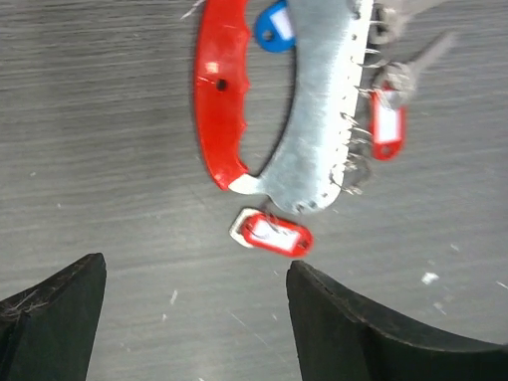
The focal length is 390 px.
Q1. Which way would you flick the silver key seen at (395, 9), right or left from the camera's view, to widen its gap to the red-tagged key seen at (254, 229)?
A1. Right

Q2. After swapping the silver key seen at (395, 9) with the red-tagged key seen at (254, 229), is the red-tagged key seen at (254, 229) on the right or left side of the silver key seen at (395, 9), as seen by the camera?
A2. Right

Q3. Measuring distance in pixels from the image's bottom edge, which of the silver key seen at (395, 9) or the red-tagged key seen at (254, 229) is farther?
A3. The silver key

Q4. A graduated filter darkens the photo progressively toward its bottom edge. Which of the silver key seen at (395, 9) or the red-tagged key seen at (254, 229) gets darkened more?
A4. The red-tagged key

